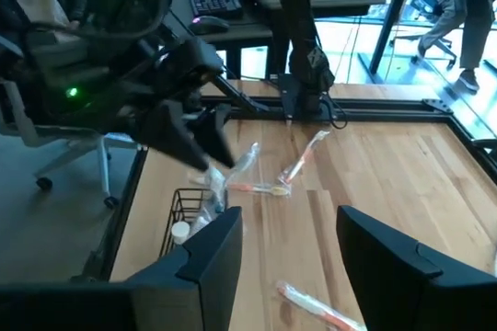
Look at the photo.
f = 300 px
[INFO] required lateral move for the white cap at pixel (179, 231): Left
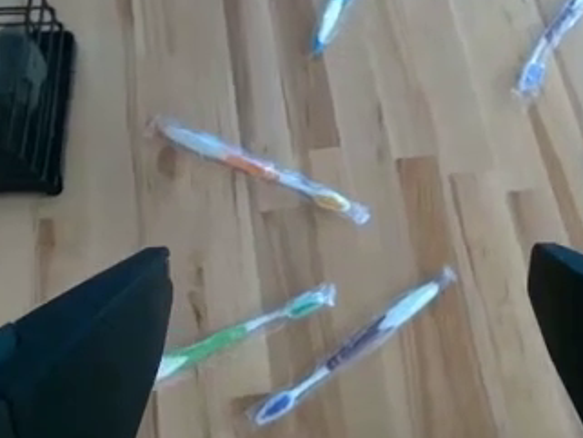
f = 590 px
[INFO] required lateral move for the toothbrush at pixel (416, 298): Right
